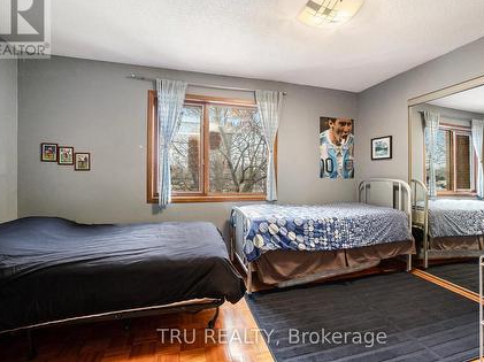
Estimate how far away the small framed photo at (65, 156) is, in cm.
282.8
